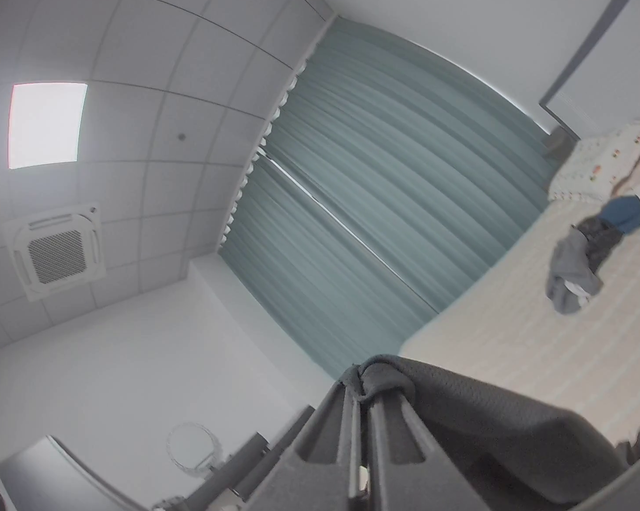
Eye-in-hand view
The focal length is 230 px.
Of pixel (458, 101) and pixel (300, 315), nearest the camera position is pixel (458, 101).
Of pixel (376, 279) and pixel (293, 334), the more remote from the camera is pixel (293, 334).
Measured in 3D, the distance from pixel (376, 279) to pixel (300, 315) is 3.5 ft.
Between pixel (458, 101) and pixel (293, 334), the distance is 9.7 ft.
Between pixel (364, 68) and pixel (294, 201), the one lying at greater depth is pixel (294, 201).
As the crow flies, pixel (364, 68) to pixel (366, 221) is 4.7 ft.
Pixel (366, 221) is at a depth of 6.5 ft.
